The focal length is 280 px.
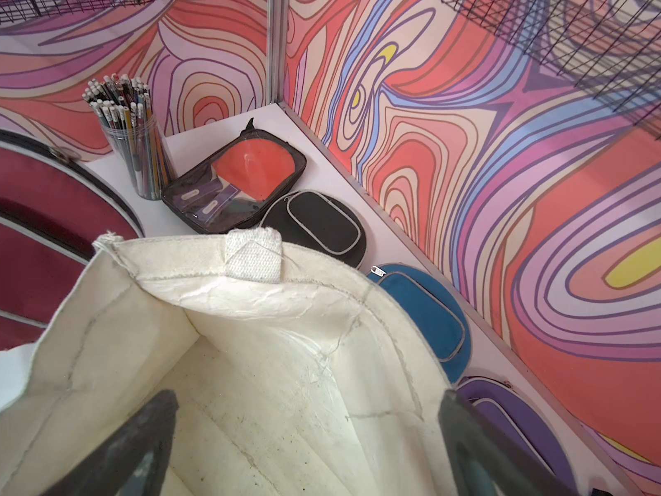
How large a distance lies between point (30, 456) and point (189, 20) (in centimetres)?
67.2

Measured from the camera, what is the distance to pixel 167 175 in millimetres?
502

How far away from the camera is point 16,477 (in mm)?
126

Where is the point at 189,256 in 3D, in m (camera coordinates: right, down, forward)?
(-0.091, 0.005, 0.170)

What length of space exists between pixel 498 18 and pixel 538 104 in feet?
0.368

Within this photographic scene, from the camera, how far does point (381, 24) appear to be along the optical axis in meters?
0.481

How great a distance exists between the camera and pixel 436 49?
17.19 inches

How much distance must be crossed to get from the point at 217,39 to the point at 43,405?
27.02 inches

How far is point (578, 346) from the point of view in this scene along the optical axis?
453 millimetres

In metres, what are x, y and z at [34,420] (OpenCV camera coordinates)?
(-0.155, 0.084, 0.131)

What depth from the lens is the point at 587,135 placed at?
358 mm

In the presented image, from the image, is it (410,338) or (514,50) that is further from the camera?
(514,50)

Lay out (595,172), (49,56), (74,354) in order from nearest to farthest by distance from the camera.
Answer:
1. (74,354)
2. (595,172)
3. (49,56)

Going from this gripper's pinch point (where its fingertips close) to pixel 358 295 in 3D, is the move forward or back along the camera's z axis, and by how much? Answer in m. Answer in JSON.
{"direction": "forward", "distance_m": 0.076}

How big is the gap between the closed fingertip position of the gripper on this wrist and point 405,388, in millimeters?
74

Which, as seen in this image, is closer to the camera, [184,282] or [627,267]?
[184,282]

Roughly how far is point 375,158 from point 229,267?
0.503 m

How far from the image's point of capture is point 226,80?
663mm

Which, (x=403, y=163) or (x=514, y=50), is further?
(x=403, y=163)

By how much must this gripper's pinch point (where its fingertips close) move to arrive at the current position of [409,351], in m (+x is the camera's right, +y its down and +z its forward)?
(0.050, 0.001, 0.058)

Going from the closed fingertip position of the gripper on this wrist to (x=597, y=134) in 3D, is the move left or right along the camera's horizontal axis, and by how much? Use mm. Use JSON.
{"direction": "right", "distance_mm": 314}

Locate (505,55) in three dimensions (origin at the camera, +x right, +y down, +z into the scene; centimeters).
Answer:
(22.4, -23.2, 38.1)

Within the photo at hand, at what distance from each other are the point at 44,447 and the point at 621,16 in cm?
56.4

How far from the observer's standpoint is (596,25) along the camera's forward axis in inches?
12.33

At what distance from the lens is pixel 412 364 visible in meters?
0.150

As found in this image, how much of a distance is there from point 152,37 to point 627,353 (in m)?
0.911

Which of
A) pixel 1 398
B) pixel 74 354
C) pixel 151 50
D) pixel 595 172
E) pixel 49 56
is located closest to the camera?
pixel 1 398
